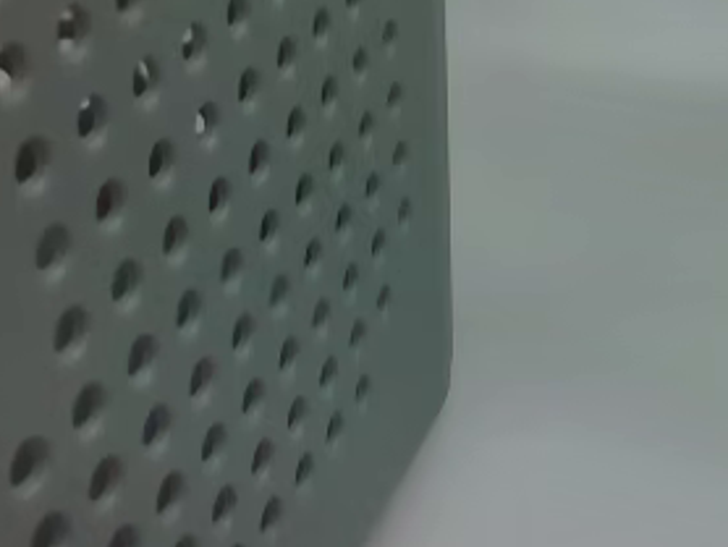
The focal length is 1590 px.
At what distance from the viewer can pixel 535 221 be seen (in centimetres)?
36.7

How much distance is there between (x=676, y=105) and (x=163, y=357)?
24.9cm

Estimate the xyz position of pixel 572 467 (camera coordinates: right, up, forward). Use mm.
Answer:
(38, -36, 292)

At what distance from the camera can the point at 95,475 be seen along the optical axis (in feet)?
0.607

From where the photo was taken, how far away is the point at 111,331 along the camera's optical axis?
183mm

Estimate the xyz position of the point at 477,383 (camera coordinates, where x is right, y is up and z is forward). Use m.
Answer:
(0.022, -0.022, 0.316)

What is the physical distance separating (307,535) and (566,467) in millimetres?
69

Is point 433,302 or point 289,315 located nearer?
point 289,315

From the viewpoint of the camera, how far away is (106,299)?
18.1 cm

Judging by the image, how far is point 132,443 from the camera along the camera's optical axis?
19.0 centimetres

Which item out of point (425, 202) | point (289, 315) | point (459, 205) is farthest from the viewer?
point (459, 205)

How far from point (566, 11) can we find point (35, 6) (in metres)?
0.326

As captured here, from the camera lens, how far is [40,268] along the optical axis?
0.555 ft

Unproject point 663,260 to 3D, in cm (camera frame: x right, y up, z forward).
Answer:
(6.6, 0.3, 34.8)

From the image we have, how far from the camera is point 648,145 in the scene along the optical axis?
1.296ft

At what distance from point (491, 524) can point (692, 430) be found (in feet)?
0.149

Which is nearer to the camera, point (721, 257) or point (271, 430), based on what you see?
point (271, 430)

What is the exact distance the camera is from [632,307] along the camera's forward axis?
0.334 m

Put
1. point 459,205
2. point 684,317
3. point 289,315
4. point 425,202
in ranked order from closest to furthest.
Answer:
point 289,315
point 425,202
point 684,317
point 459,205

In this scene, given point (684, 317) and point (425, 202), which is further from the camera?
point (684, 317)

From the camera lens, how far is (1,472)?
17.0cm

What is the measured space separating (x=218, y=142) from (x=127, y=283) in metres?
0.023

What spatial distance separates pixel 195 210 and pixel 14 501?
0.041 meters
